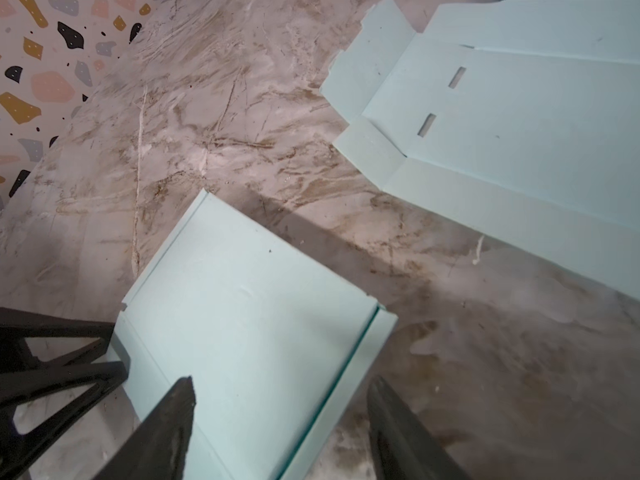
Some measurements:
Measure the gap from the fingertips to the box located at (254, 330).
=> ~59 millimetres
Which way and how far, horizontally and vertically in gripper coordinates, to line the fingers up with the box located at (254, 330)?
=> left 12 millimetres; down 26 millimetres
